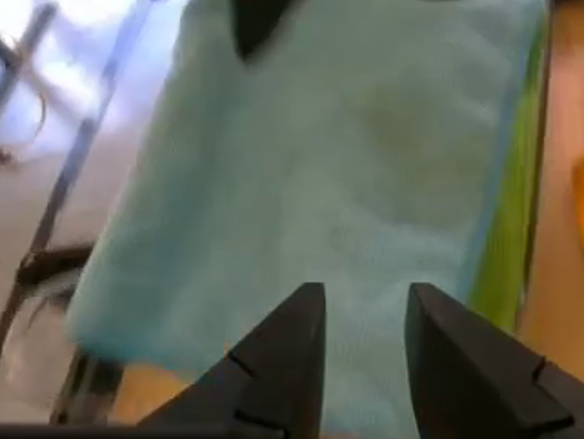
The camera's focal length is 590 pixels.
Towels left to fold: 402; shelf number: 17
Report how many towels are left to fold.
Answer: 402 towels
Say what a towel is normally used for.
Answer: Drying or wiping things
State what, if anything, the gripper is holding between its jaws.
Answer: The gripper's jaws are apart and don't appear to be holding anything.
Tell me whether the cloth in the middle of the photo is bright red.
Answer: No, the cloth in the middle is a pale blue-green.
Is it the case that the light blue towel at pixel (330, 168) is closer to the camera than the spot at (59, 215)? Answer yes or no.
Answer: yes
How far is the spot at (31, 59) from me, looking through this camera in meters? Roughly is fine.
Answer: 2.59m
